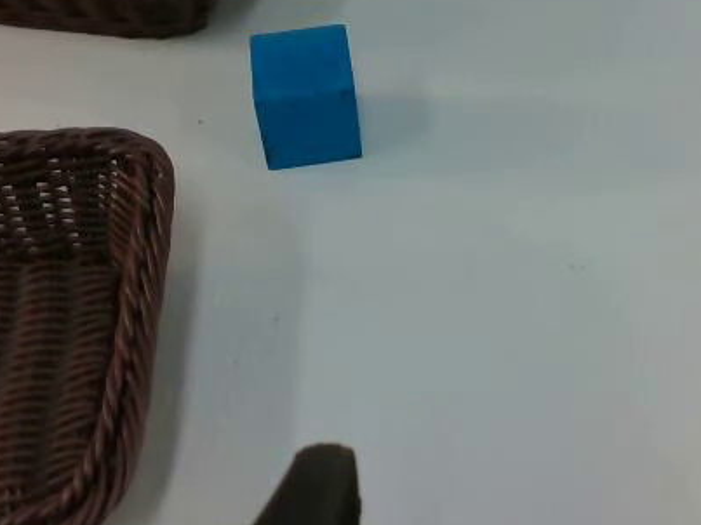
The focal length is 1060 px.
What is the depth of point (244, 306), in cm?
48.2
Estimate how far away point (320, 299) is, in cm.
48.2
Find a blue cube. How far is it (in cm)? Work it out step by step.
Location: (305, 93)
Opposite edges: (295, 31), (314, 162)
Apparent size = √((314 − 295)² + (162 − 31)²) = 132 px
Actual size ≈ 6.6 cm
Depth = focal length × actual size / apparent size = 1060 × 6.6 / 132 = 53.0 cm
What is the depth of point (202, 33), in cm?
60.9
